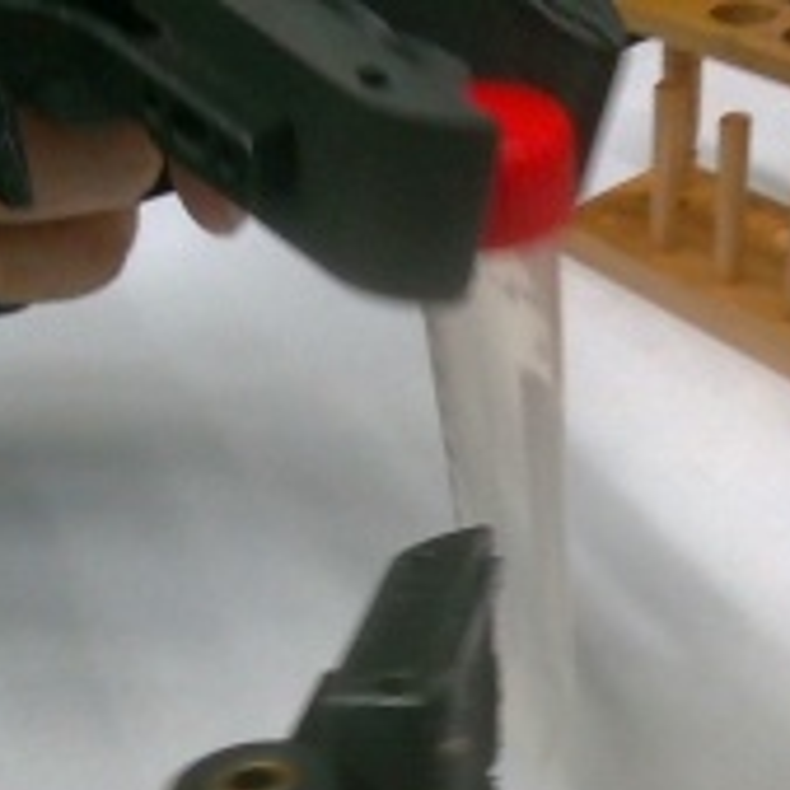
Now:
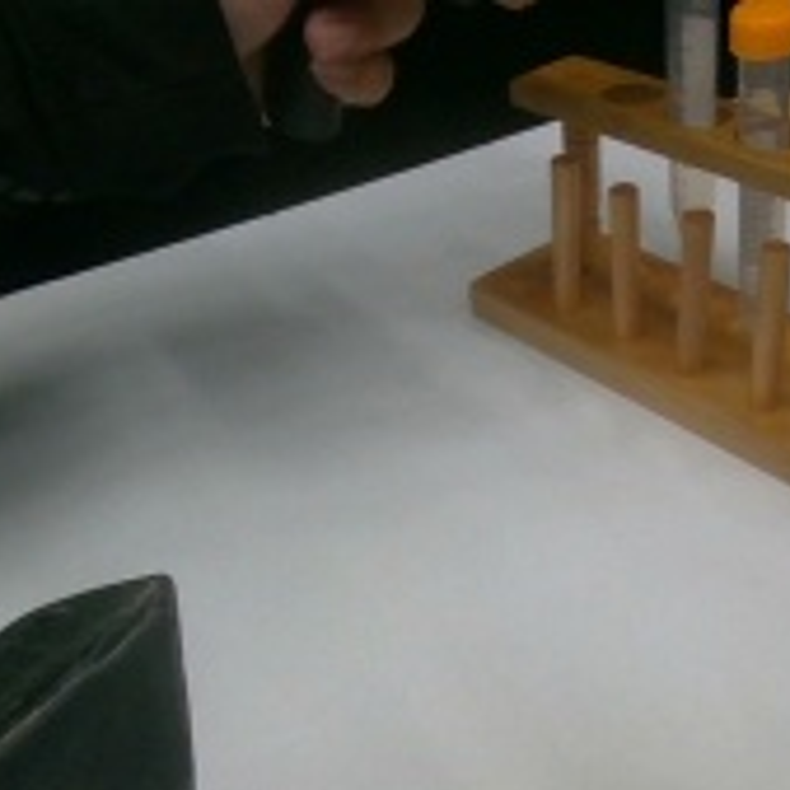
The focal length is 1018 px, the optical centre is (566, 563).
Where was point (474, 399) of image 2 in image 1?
[563, 342]
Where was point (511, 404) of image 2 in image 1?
[602, 348]
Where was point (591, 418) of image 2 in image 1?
[687, 365]
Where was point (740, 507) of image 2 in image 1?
out of view
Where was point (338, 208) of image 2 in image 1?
hidden
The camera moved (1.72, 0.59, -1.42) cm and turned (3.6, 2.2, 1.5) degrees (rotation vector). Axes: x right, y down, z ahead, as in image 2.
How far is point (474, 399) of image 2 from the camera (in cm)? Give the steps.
Match in image 1: (563, 342)
Lens distortion: small
With the camera's turn undone = (563, 342) rotated by (-3.6, -2.2, -1.5) degrees = (519, 409)
Disparity in x = 519 - 474 = 45 px
Pixels from centre = 519 - 566 = -47 px
Depth = (focal length * move right - pixels from centre * move ahead) / disparity = (1018 * 1.72 - (-47) * (-1.42)) / 45 = (1750.96 - 66.74) / 45 = 1684.22 / 45 = 37.4 cm
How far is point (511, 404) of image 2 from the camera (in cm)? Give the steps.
Match in image 1: (602, 348)
Lens distortion: small
With the camera's turn undone = (602, 348) rotated by (-3.6, -2.2, -1.5) degrees = (558, 414)
Disparity in x = 558 - 511 = 47 px
Pixels from centre = 558 - 566 = -8 px
Depth = (focal length * move right - pixels from centre * move ahead) / disparity = (1018 * 1.72 - (-8) * (-1.42)) / 47 = (1750.96 - 11.36) / 47 = 1739.6 / 47 = 37.0 cm
